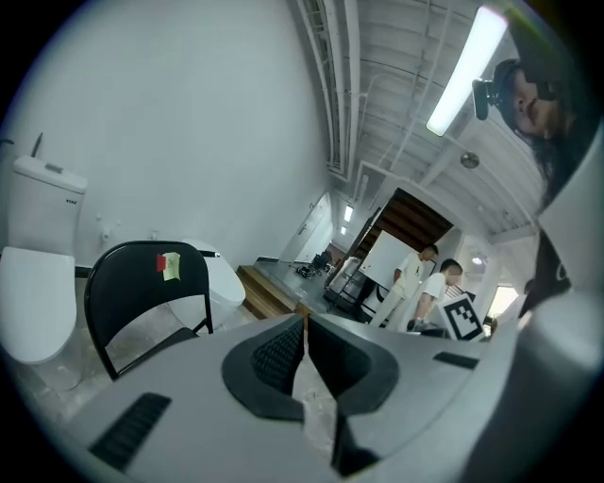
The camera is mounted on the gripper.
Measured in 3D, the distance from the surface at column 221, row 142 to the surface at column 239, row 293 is 4 feet.
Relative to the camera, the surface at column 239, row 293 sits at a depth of 3 feet.
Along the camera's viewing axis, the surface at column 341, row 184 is 11 feet out.
